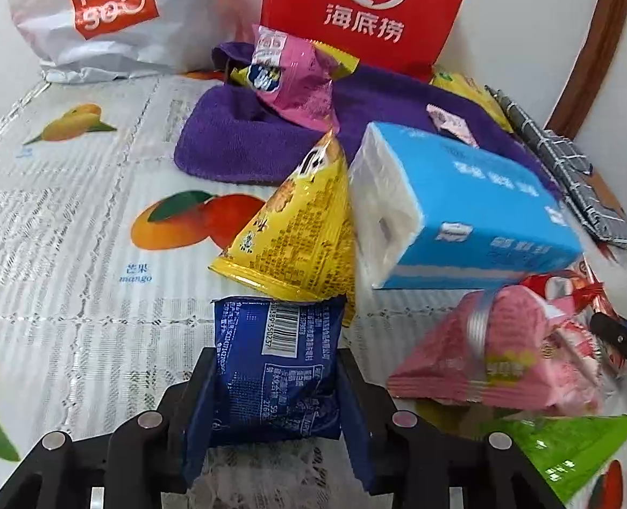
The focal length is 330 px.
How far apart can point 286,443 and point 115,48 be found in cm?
37.7

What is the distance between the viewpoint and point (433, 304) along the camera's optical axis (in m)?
0.179

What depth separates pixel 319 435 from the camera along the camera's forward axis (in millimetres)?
105

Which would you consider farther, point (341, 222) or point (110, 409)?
point (341, 222)

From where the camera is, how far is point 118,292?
13.4 centimetres

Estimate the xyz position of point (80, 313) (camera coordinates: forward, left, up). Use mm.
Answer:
(122, 105, -26)

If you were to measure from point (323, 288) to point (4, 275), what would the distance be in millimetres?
171

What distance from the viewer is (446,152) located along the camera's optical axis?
0.174 meters

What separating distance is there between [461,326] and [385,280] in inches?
2.00

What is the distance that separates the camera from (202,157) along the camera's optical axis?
0.190 m

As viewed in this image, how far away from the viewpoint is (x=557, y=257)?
0.177 metres

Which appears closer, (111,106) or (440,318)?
(440,318)

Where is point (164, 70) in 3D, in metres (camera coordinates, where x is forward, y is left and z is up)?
(0.300, 0.158, 0.209)

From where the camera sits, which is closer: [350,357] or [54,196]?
[350,357]

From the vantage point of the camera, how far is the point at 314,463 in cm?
10.6

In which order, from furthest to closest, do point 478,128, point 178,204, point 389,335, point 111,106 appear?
point 478,128, point 111,106, point 178,204, point 389,335

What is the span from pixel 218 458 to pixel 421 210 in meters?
0.129

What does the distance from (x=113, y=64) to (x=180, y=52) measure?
0.252 ft

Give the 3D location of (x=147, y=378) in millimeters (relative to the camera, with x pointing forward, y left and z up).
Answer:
(114, 66, -50)

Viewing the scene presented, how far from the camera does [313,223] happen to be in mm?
142

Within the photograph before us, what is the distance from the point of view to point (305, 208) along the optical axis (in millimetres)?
141

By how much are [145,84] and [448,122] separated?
1.080ft

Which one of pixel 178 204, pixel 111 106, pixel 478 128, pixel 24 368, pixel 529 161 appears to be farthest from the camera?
pixel 478 128
